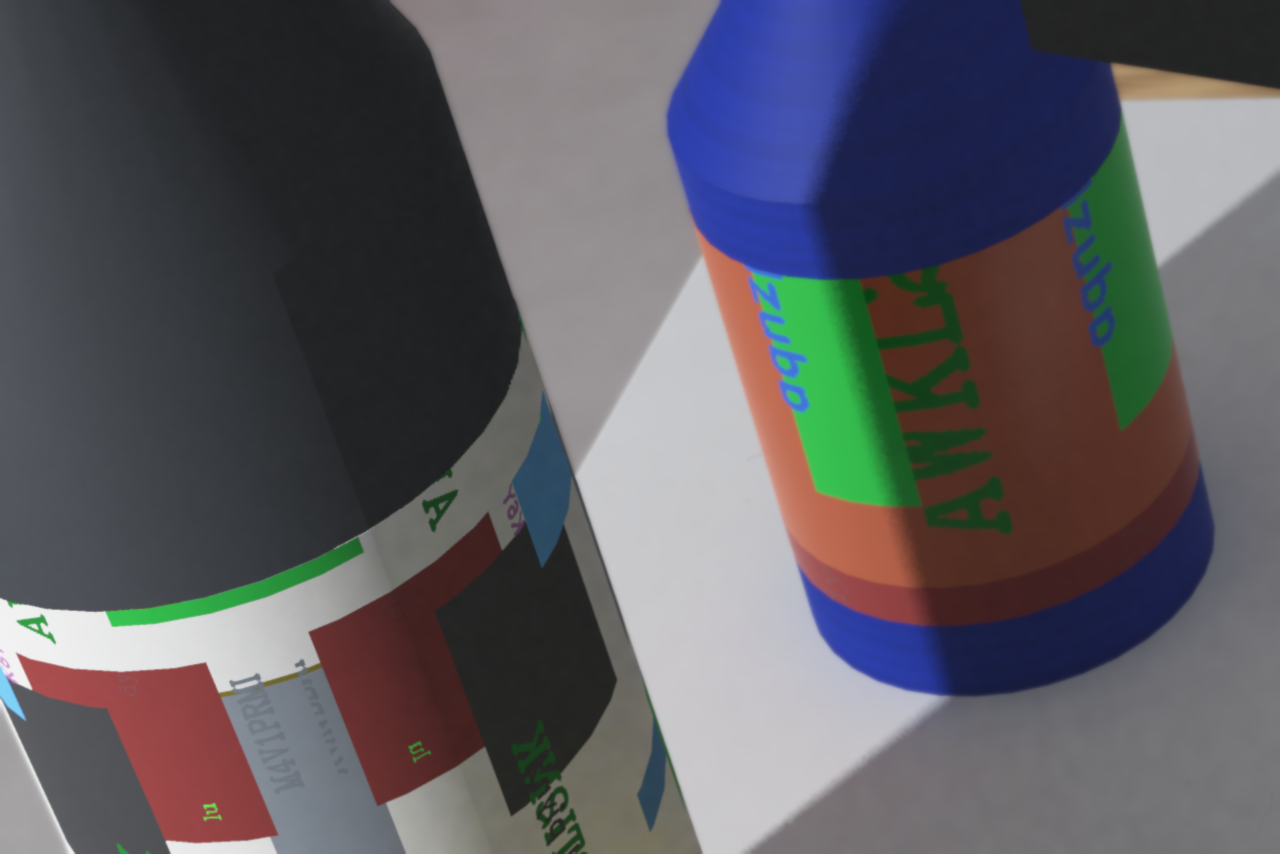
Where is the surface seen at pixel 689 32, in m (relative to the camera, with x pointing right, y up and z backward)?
(0.028, 0.219, -2.221)

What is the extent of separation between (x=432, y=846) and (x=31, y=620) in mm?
55

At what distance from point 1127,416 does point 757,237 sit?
6.7 cm

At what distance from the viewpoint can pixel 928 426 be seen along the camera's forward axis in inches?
23.77

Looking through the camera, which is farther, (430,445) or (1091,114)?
(1091,114)

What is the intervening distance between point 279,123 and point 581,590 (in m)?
0.081

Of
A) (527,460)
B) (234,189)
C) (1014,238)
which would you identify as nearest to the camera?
(234,189)

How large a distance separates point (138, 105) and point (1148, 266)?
233 millimetres

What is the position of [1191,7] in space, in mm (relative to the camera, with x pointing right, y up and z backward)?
(75, 57, -544)

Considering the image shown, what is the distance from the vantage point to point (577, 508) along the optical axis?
48.8cm

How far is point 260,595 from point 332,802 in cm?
3.1

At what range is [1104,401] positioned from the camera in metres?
0.611

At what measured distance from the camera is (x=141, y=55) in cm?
42.4

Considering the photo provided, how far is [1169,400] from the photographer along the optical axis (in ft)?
2.055

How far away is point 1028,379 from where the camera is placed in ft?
1.972

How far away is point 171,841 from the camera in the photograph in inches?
18.66

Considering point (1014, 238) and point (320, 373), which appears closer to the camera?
point (320, 373)

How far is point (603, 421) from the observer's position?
1.940m

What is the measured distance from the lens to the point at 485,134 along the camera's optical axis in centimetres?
218.9

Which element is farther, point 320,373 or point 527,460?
point 527,460

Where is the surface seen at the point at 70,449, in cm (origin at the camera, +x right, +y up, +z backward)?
(-6.2, -0.2, -43.7)

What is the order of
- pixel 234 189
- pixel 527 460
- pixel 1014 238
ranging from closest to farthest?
pixel 234 189 → pixel 527 460 → pixel 1014 238

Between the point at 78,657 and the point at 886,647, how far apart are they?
207 mm
